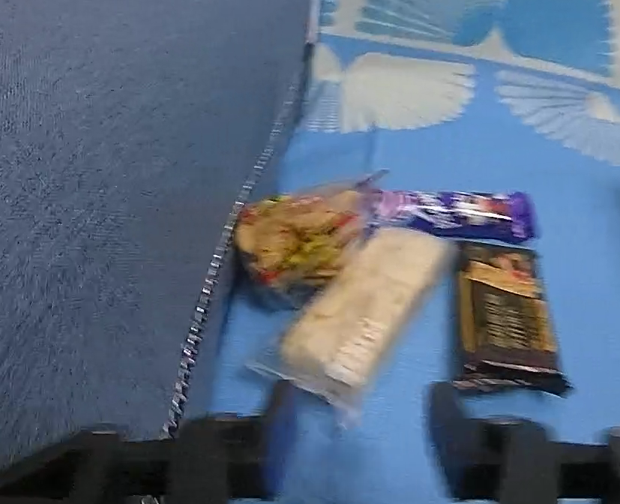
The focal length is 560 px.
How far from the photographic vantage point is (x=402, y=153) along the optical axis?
1.431 ft

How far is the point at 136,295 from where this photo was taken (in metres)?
0.157

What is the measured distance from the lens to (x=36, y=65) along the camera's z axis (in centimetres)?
13.8

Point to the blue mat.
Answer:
(606,299)

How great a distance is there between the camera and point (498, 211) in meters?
0.332

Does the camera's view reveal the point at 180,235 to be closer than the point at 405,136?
Yes

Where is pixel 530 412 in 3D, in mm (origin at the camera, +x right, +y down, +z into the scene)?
(100, 74, 234)

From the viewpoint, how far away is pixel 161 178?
17.5 centimetres

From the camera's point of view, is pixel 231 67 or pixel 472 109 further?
pixel 472 109

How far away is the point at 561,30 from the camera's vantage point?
1.687ft

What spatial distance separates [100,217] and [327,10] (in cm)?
46.4

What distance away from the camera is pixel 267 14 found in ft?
1.074

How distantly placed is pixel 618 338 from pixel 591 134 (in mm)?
292

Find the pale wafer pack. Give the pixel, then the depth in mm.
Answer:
[363, 310], 247 mm

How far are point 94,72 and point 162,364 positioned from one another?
0.096 metres

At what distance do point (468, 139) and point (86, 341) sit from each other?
40.7cm

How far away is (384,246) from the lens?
28.6 cm

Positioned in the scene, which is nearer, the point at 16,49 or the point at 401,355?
the point at 16,49

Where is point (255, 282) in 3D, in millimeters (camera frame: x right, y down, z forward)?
(-28, 15, 285)
